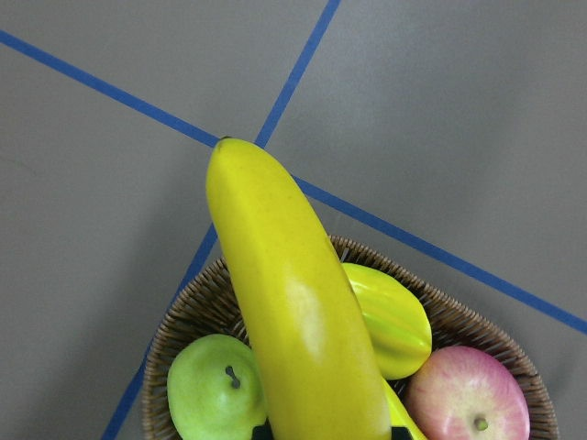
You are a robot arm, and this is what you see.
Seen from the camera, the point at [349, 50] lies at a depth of 38.2cm.
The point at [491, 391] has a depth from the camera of 27.5cm.
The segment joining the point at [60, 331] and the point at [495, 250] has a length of 37.2cm.
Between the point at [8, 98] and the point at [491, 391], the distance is 44.2cm.
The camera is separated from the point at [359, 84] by 37.9cm.
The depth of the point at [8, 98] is 36.4cm.
